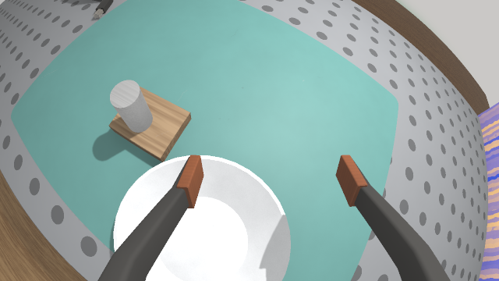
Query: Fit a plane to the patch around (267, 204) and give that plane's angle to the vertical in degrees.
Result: 51 deg
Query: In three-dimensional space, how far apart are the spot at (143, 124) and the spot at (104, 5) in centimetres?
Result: 25.9 centimeters
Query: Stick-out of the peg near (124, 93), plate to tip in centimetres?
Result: 4.6 centimeters
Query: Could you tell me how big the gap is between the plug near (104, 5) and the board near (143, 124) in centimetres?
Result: 19.2 centimeters
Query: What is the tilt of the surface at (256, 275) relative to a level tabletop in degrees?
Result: 39 deg
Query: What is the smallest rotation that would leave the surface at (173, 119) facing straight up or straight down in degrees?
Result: 0 deg
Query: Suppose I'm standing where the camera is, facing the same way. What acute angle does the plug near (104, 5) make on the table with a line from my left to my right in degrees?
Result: 89 deg
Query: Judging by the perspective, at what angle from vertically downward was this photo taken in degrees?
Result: 24 deg
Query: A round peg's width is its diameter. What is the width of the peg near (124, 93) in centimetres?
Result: 2.6 centimeters
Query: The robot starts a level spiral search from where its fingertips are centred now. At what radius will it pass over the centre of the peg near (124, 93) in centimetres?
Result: 12.2 centimeters
